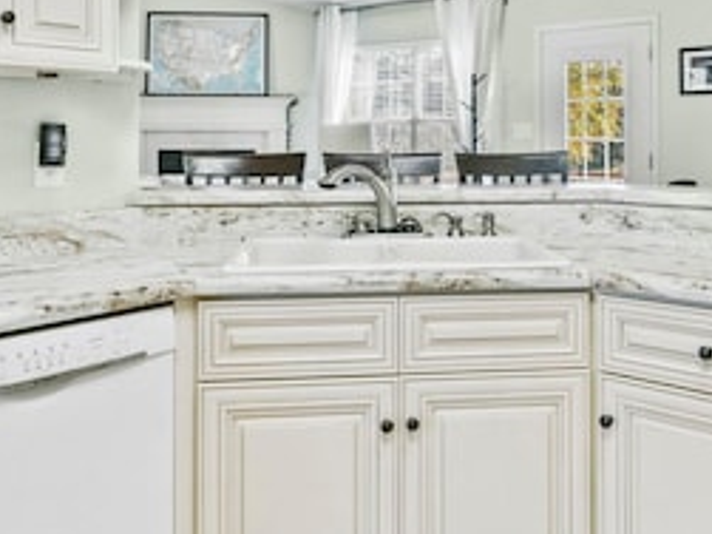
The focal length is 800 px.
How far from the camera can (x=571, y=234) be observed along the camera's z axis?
2247 mm

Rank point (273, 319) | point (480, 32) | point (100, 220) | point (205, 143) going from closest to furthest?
point (273, 319) → point (100, 220) → point (480, 32) → point (205, 143)

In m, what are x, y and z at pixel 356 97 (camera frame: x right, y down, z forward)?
(0.01, -1.53, 7.03)

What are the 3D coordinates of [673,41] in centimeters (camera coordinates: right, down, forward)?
(209, -148, 492)

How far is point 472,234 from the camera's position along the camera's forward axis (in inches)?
88.4

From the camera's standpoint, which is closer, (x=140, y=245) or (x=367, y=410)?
(x=367, y=410)

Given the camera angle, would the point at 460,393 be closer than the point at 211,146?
Yes

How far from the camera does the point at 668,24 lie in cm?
493

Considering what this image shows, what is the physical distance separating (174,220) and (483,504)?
3.44ft

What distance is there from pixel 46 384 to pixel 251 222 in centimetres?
82

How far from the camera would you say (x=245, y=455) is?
1764 mm

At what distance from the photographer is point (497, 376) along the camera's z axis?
1.77m

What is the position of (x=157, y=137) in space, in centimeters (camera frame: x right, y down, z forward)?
(-164, -111, 672)

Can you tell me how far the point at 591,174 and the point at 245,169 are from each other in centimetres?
312

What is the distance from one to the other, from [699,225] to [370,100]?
5097 millimetres

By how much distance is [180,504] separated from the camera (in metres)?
1.75

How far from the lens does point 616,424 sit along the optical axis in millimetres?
1746

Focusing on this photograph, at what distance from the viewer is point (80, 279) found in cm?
167

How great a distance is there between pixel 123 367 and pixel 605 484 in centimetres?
104

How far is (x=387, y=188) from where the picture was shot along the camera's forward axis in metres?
2.16

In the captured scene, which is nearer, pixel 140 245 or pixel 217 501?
pixel 217 501

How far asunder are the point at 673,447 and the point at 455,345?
0.49 metres

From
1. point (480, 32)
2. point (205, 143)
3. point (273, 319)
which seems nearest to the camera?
point (273, 319)
